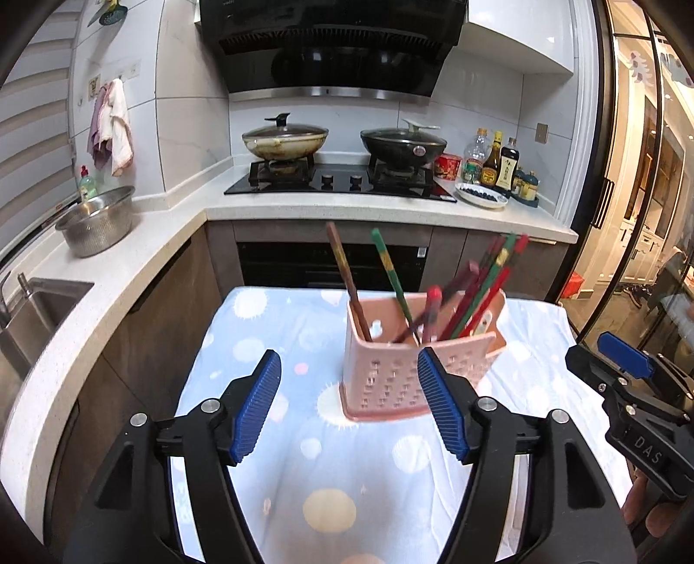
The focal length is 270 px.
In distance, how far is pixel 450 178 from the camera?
1051mm

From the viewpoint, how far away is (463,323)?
262 millimetres

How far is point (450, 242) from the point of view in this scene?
780mm

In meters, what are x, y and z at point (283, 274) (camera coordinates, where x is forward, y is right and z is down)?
(0.838, -0.203, -0.023)

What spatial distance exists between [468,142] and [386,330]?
1.23 metres

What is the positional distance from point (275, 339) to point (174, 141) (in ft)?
2.39

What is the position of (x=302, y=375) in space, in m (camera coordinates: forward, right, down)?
(0.336, -0.060, 0.125)

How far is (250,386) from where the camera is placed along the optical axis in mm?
85

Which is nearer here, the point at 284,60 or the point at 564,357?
the point at 564,357

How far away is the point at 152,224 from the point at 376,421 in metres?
0.72

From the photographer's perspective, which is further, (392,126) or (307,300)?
(392,126)

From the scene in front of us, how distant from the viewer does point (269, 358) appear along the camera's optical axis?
10.5 cm

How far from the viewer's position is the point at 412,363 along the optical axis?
0.23 meters

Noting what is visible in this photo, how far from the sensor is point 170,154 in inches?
24.58

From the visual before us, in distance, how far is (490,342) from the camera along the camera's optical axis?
23.1cm

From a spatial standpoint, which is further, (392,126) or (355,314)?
(392,126)

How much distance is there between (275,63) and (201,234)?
752 millimetres

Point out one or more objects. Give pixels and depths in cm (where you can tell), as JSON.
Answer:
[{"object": "steel colander", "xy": [97, 221]}, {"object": "L-shaped white counter", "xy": [347, 208], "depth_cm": 69.8}, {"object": "light blue spotted cloth", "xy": [347, 477], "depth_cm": 23.0}, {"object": "pink perforated utensil basket", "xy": [385, 373], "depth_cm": 23.3}]
